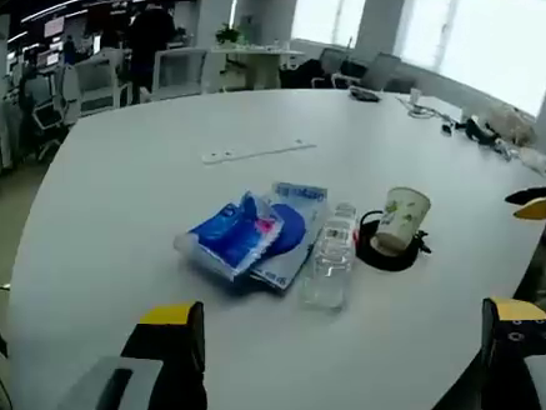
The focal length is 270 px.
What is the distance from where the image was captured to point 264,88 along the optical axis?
12.184 feet

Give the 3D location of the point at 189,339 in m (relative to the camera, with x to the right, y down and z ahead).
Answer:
(-0.033, 0.048, 0.084)

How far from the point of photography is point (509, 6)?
106.2 cm

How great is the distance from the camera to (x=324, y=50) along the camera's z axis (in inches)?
109.82

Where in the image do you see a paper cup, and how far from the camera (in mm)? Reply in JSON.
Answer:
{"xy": [402, 220], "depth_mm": 342}

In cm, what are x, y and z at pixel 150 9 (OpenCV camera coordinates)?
(-131.3, -176.8, 181.3)

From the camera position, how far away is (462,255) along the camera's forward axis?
0.358 meters

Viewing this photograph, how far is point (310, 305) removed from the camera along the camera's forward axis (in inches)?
11.87

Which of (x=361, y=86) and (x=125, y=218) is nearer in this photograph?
(x=125, y=218)

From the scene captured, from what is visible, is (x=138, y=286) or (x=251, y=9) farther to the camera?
(x=251, y=9)

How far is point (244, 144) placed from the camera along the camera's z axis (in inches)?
25.56

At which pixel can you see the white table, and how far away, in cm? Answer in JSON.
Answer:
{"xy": [135, 196], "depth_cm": 45.6}

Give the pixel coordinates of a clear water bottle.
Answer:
(330,256)

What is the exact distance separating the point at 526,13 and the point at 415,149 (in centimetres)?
211.4

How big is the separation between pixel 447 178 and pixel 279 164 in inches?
17.38

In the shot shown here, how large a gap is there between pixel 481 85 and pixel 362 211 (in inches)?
90.79

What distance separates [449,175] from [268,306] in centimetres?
59.8

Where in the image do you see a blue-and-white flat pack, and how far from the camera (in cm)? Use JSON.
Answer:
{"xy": [289, 224], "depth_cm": 40.2}

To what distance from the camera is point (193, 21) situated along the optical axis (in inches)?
179.97

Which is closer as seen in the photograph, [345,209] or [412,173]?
[345,209]

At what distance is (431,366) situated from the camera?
0.717 feet

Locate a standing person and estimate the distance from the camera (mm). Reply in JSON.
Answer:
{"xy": [148, 34], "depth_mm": 1925}

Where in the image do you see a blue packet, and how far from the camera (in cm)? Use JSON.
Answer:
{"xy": [230, 236], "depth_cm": 33.2}
